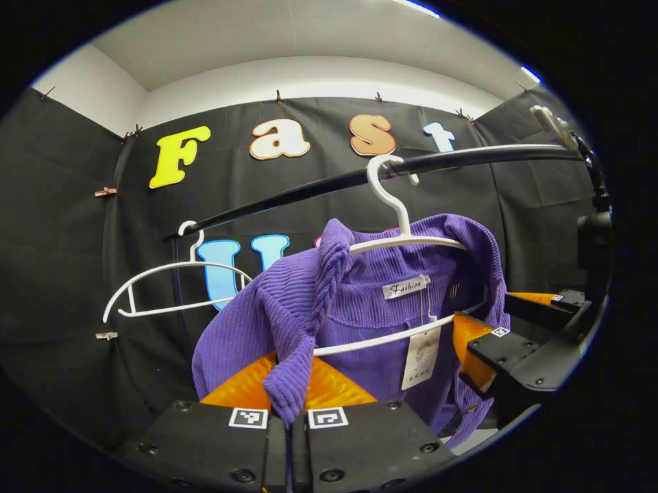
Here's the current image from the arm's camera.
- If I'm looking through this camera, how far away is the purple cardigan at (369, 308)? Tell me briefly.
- It's about 20.4 centimetres away.
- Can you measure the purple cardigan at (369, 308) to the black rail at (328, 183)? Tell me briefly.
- Looks like 14.9 centimetres.
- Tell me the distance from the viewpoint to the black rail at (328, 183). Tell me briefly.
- About 22.2 centimetres.
